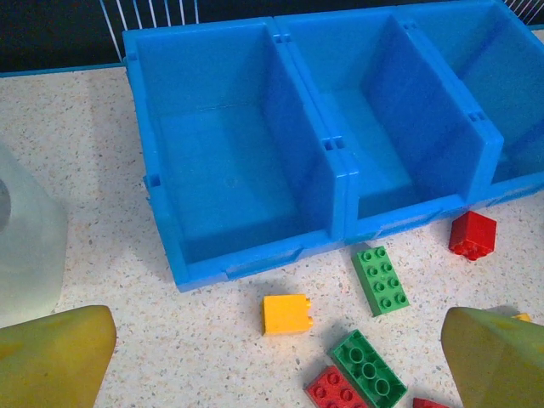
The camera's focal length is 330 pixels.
From the gripper's perspective, how far above or below its aim is the green brick near column 358, row 360?
A. up 18.4 centimeters
B. down 18.4 centimeters
=> B
In order to align with the green brick near column 358, row 360, should the arm translate left or right?
A. right
B. left
=> A
Q: lateral offset of the blue tray near column 303, row 135 from the end effector's fingertips.
A. left 2.3 centimeters
B. right 2.3 centimeters
=> B
Determine how far the end effector tips are from the yellow lego near column 286, row 316.
A. 20.9 centimeters
B. 14.6 centimeters
=> A
What is the distance between the camera and the green brick near column 358, row 360?
A. 53.0 centimeters
B. 29.1 centimeters
=> B
